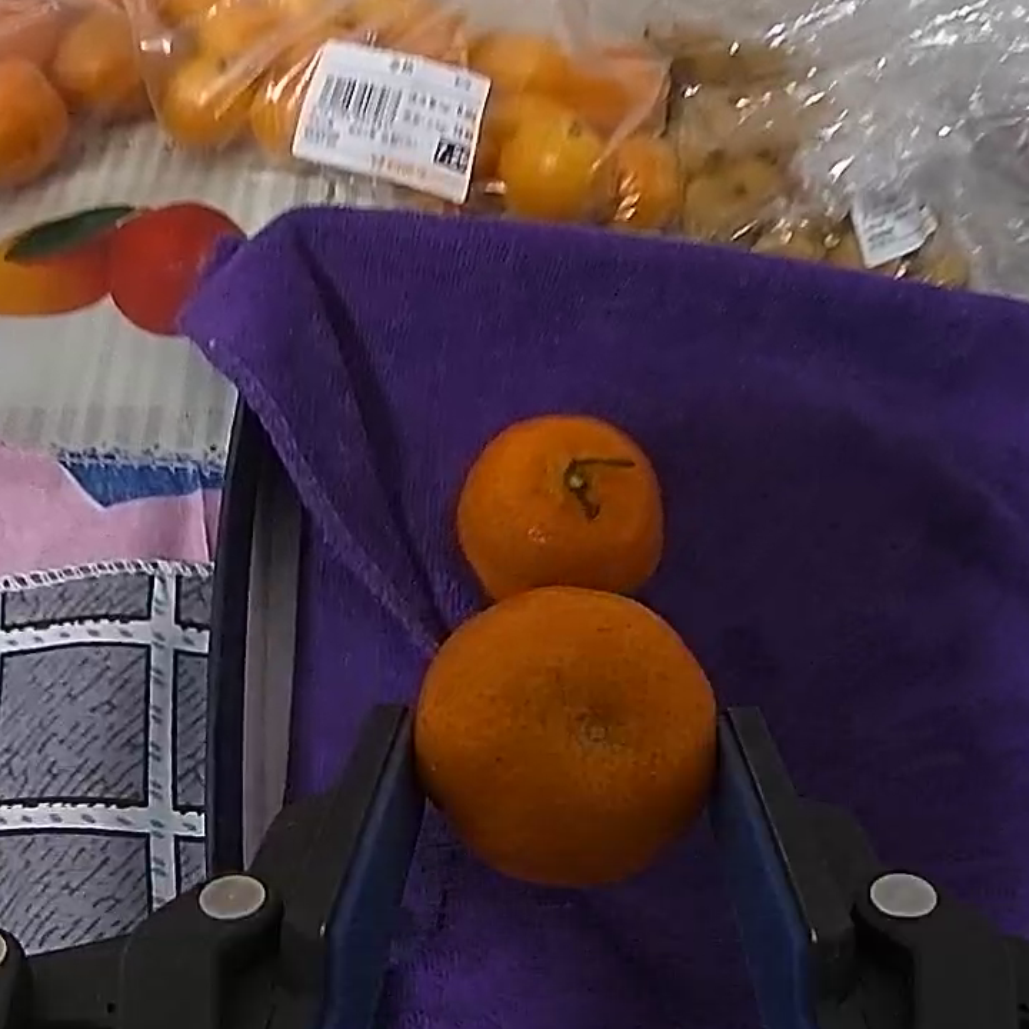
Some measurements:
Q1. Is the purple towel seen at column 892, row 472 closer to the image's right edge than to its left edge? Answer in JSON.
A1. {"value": "yes"}

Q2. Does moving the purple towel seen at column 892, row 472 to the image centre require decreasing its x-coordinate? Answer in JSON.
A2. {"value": "yes"}

